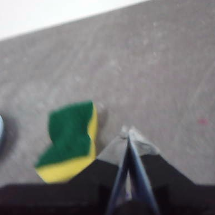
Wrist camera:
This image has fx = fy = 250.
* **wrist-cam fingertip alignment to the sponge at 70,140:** left 71 millimetres, down 100 millimetres
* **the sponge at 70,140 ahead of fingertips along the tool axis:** 146 millimetres
